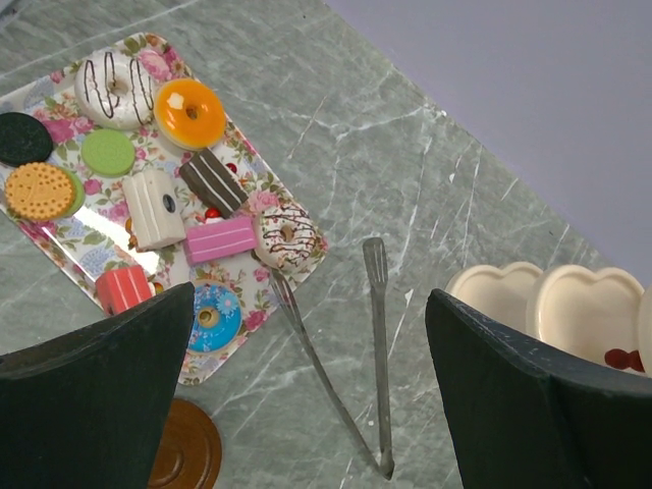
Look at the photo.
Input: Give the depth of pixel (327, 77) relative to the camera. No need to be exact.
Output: 507 mm.
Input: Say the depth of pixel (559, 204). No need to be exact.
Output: 687 mm.
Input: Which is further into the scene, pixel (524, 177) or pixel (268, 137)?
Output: Pixel (524, 177).
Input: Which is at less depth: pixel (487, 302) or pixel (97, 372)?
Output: Pixel (97, 372).
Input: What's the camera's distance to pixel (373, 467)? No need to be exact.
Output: 460 mm.
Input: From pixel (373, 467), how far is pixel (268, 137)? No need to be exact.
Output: 400 mm.
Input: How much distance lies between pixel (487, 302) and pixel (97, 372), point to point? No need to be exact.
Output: 571 mm.
